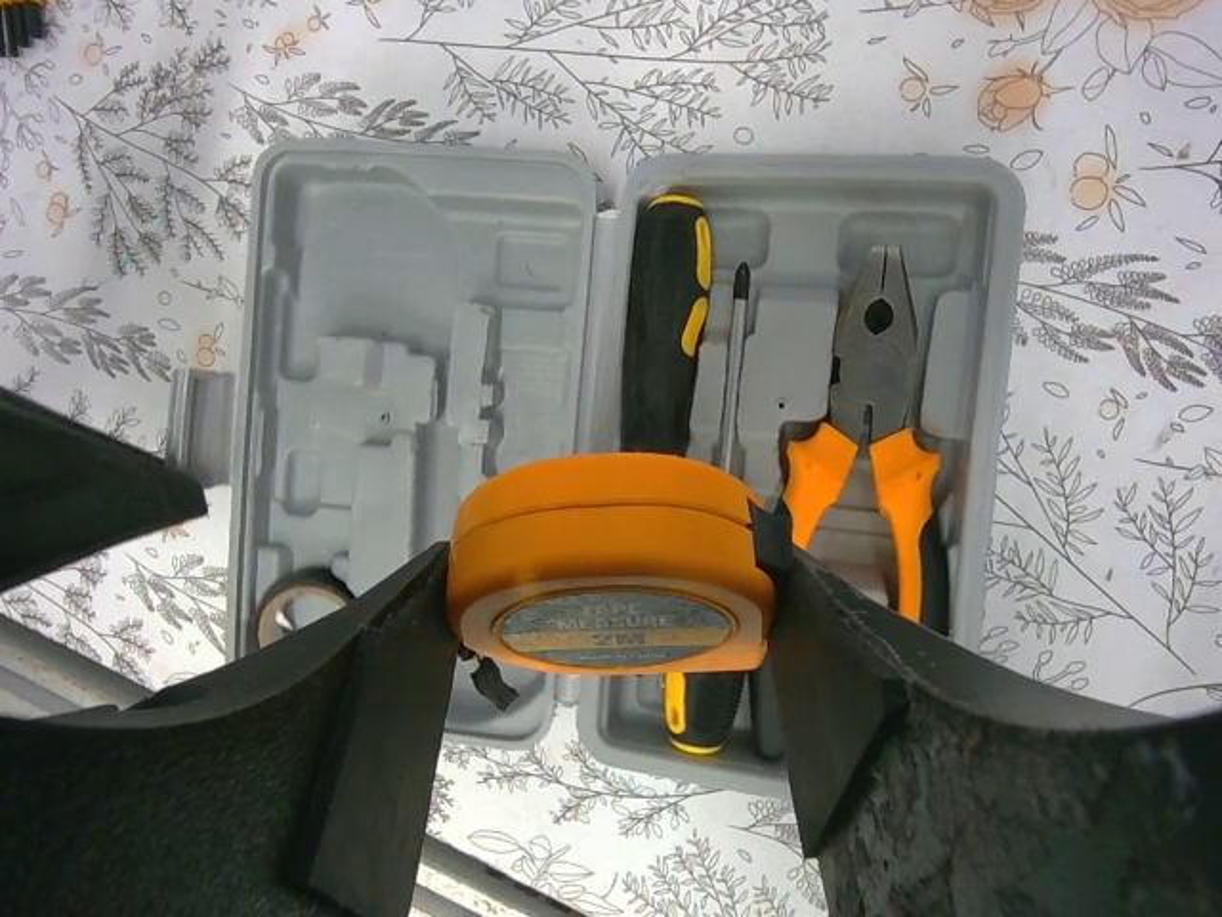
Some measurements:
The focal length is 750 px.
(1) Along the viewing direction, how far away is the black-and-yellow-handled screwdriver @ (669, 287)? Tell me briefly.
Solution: Roughly 233 mm from the viewpoint.
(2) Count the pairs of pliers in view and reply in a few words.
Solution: One pair
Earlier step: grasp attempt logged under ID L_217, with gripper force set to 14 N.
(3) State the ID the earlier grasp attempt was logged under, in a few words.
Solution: L_217
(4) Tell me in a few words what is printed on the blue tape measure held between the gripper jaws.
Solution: It's orange, not blue; it reads "TAPE MEASURE 2M"
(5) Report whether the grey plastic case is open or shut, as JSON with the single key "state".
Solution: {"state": "open"}
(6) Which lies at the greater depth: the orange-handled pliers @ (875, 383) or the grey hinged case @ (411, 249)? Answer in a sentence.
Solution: I'd go with the grey hinged case.
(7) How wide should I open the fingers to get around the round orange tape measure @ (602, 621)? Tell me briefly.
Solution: Around 50 mm across.
